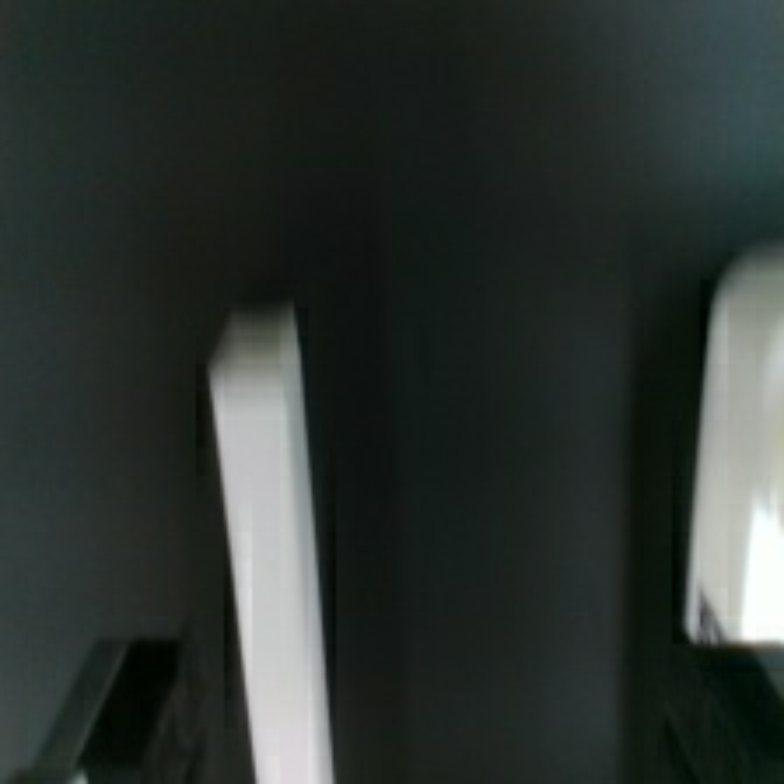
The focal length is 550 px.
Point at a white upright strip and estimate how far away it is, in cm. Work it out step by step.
Position in the image: (264, 526)
Edges: (230, 550), (317, 543)
Span in pixels = sqrt((317 - 230)^2 + (550 - 543)^2) = 87 px
Real span: about 3.0 cm
Depth = focal length * real span / span in pixels = 550 * 3.0 / 87 = 19.0 cm
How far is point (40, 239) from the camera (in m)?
0.18
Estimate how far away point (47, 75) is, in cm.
17.1
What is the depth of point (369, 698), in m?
0.21
